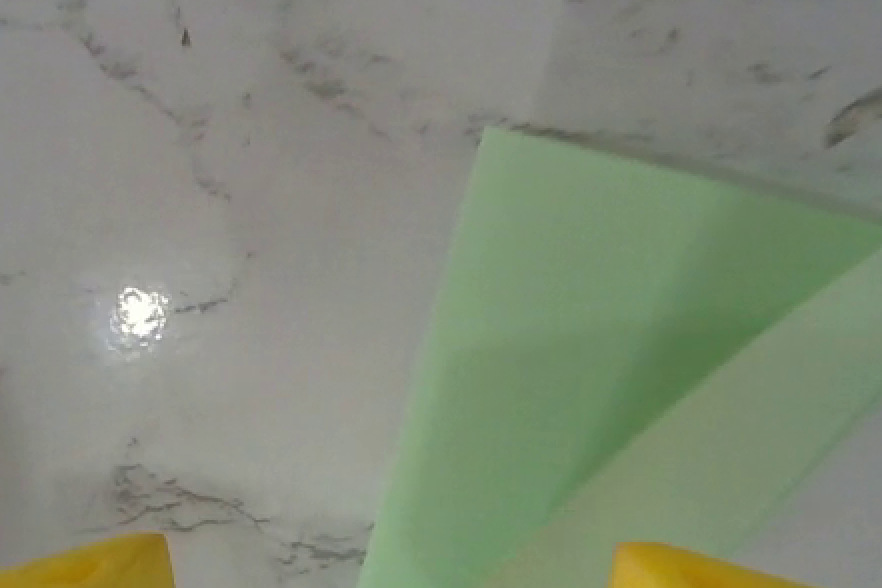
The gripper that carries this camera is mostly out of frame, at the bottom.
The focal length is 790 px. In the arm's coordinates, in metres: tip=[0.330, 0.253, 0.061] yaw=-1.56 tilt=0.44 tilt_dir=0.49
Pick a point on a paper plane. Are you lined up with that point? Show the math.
Paper plane: at (609, 333)
Where the gripper would land: (452, 467)
Error right in the image: about 0.026 m
Error up in the image: about 0.025 m
Image right, in the arm's axes = (cos(yaw), sin(yaw)) = (cos(-1.56), sin(-1.56)) = (0.011, -1.000)
Image up, in the arm's axes = (-sin(yaw), cos(yaw)) = (1.000, 0.011)
Move = error right * image right + error up * image up = 0.026 * (0.011, -1.000) + 0.025 * (1.000, 0.011) = (0.025, -0.026) m
Goal = tip + move = (0.330, 0.253) + (0.025, -0.026) = (0.355, 0.227) m
Length of the move = sqrt(0.025^2 + (-0.026)^2) = 0.036 m
Lined up (within 0.02 m)? 0.036 >= 0.02, so no
